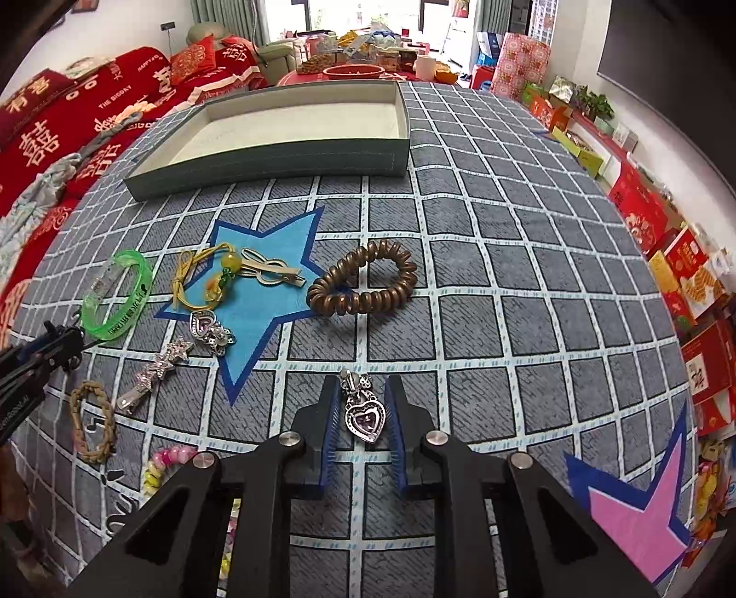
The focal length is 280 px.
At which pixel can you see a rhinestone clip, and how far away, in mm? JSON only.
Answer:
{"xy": [154, 375], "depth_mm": 126}

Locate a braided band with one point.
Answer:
(92, 423)

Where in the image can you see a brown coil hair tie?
(364, 285)

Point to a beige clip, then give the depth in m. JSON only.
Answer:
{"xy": [272, 272], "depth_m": 0.161}

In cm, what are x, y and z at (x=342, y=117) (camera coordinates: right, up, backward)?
(-2.2, 23.5, -27.8)

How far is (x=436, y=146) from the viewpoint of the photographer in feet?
0.783

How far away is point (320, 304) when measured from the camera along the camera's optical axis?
0.451ft

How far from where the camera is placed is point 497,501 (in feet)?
0.209

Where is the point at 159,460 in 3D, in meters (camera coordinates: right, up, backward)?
(-0.103, -0.075, -0.104)

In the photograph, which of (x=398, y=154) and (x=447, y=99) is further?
(x=447, y=99)

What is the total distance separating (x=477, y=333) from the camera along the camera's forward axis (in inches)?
5.62

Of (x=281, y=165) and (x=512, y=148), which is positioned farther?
(x=512, y=148)

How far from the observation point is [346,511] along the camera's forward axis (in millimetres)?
102

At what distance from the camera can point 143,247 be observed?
185 mm

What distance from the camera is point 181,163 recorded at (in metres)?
0.188

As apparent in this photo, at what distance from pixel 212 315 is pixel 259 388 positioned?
52mm

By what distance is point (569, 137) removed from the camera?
1.179 meters

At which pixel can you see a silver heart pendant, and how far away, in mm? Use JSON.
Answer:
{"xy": [366, 416], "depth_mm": 120}

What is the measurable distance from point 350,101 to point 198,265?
0.307m

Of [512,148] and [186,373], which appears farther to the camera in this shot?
[512,148]

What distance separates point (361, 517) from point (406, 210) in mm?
187

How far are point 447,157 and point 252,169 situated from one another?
0.578 ft
